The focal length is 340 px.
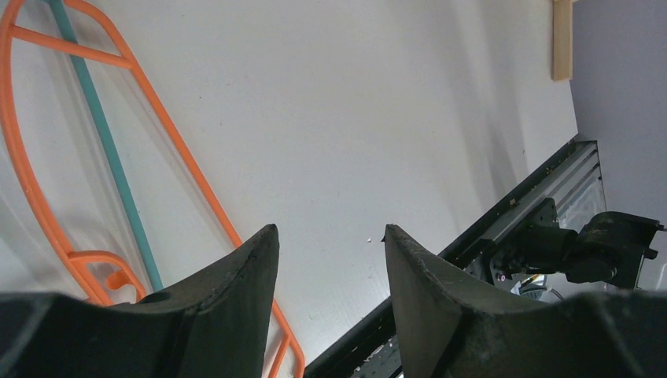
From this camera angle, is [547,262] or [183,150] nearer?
[183,150]

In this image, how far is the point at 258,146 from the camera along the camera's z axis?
284mm

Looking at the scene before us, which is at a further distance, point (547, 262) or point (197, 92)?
point (547, 262)

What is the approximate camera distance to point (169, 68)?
245 millimetres

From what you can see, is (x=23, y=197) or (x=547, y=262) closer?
(x=23, y=197)

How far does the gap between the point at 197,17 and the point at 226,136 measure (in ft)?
0.298

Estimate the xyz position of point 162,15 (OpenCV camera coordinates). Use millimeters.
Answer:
(-124, -126, 241)

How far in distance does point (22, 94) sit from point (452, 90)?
0.404 meters

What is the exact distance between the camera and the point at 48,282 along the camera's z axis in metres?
0.210

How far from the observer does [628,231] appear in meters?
0.393

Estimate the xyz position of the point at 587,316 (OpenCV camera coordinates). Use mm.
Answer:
(25, 13, 34)

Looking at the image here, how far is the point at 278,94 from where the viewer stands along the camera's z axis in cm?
29.3

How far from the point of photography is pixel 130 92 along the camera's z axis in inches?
9.13

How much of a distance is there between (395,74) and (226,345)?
0.344 meters

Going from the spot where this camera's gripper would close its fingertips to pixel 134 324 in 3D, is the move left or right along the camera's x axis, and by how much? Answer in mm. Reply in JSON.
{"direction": "left", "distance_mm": 25}

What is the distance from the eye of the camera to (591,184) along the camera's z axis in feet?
2.129

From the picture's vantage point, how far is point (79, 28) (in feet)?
0.706

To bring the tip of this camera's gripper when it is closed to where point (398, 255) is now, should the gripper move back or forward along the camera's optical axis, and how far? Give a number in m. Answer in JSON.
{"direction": "back", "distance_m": 0.038}

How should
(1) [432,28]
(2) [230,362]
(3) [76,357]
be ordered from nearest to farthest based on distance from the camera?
(3) [76,357]
(2) [230,362]
(1) [432,28]

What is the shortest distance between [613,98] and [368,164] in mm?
552

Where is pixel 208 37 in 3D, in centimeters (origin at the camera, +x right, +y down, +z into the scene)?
(-9.8, -11.8, 25.9)

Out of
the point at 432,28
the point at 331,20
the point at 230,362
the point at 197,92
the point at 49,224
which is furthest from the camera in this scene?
the point at 432,28

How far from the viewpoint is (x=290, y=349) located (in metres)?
0.306

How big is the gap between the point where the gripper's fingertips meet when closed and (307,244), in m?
0.168

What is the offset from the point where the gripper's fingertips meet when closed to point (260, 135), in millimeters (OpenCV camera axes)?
(-61, -64, 136)

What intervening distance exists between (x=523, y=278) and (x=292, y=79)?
0.455 metres

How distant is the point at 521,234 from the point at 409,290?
0.471 m
